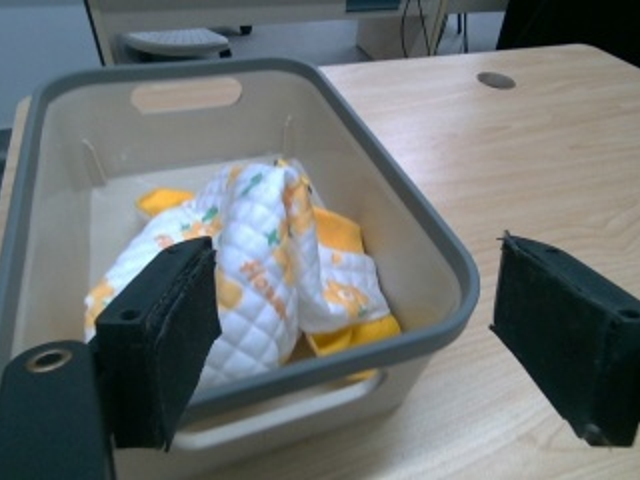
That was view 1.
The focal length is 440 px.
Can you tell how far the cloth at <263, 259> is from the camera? Maybe 7.3 inches.
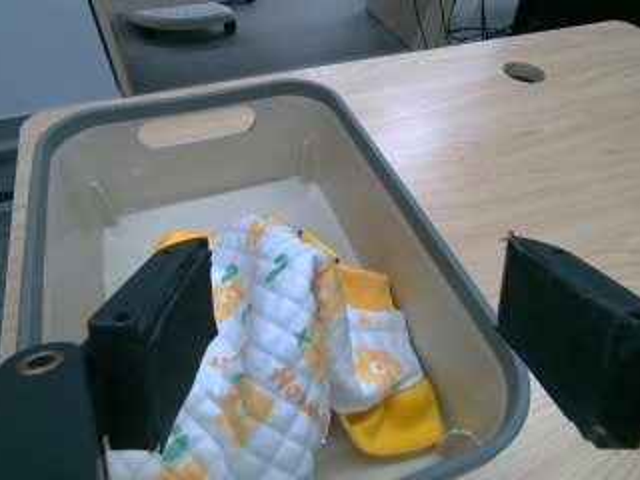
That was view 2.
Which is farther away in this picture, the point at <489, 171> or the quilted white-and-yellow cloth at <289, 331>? The point at <489, 171> is farther.
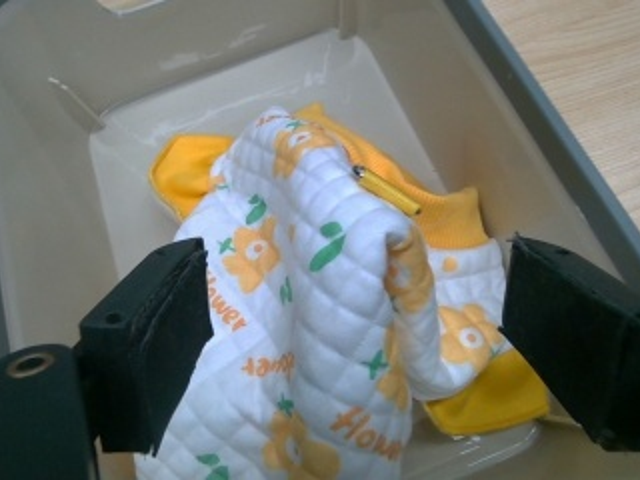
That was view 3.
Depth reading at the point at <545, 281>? Approximately 3.4 inches.
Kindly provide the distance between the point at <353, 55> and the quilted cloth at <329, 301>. It's about 7.5 inches.
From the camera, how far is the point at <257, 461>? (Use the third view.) 5.3 inches or so.
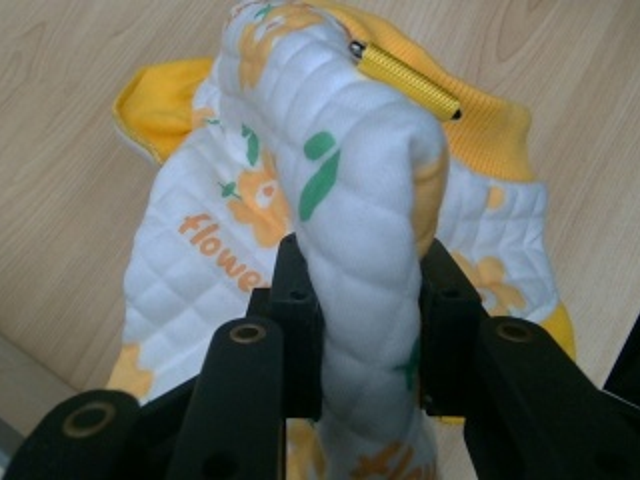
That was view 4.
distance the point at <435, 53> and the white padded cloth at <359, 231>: Roughly 9.1 inches.
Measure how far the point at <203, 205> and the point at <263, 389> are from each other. About 3.3 inches, straight-line.
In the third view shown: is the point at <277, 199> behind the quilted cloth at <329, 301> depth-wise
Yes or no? yes
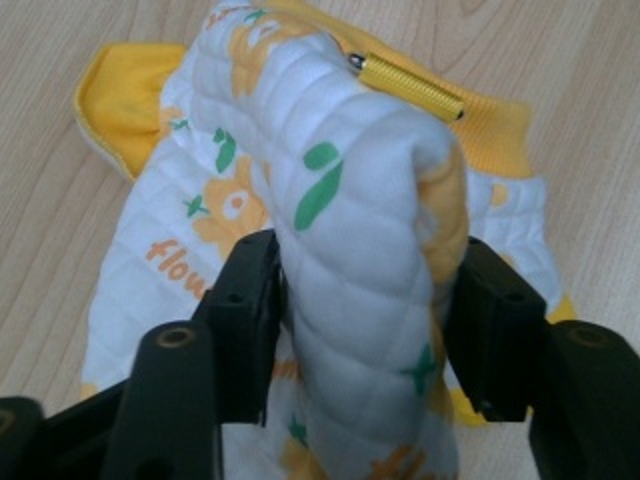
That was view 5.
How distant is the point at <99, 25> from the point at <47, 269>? It's about 4.0 inches.
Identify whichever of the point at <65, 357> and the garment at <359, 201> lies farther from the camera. The point at <65, 357>, I'd say.
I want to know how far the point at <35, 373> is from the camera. It's roughly 6.4 inches from the lens.
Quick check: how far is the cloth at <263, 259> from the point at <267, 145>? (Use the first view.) Straight line: 8.6 inches.
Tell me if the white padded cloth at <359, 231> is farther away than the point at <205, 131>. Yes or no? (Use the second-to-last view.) no
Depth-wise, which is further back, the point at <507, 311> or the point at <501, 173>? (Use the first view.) My answer is the point at <501, 173>.
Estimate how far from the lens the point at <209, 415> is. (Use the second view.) Its depth is about 7.1 inches.
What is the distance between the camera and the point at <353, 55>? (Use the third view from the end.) Depth: 10.1 inches.
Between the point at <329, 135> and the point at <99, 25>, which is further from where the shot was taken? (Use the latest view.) The more distant is the point at <99, 25>.
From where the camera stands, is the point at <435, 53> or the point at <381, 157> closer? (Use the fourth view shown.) The point at <381, 157>, by the look of it.
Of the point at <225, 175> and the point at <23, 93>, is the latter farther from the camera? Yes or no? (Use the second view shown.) yes
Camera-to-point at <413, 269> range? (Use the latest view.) The point at <413, 269> sits about 2.7 inches away.
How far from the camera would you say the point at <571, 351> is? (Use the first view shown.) The camera is 3.0 inches from the point at <571, 351>.
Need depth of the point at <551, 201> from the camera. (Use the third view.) It's 5.8 inches away.
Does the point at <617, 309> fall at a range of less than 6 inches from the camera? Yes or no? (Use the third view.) yes
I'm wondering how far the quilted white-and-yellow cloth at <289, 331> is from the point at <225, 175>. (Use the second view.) roughly 8.0 inches
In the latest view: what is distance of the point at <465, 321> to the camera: 3.3 inches or so.
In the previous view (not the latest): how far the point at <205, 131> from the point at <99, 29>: I'd say 8.0 inches.
